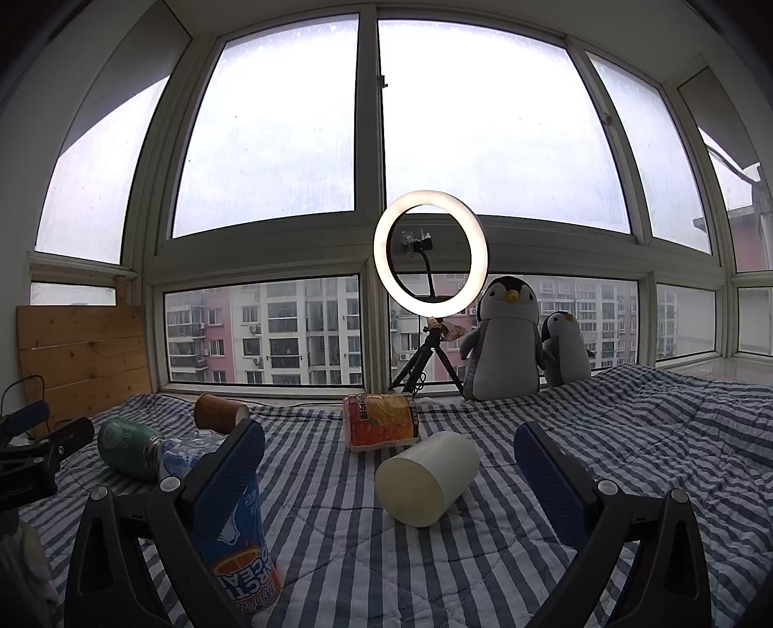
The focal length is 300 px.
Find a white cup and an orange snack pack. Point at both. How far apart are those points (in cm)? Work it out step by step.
White cup: pixel (420, 482), depth ~ 22.9 cm
Orange snack pack: pixel (377, 421), depth ~ 38.3 cm
Offset across the image ~ 4.2 cm
Depth offset = 38.3 - 22.9 = 15.4 cm
Distance = sqrt(offset across the image**2 + depth offset**2) = sqrt(4.2**2 + 15.4**2) = 16.0 cm
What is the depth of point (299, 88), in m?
0.67
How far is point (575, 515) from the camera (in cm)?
5.7
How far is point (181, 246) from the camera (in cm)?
67.9
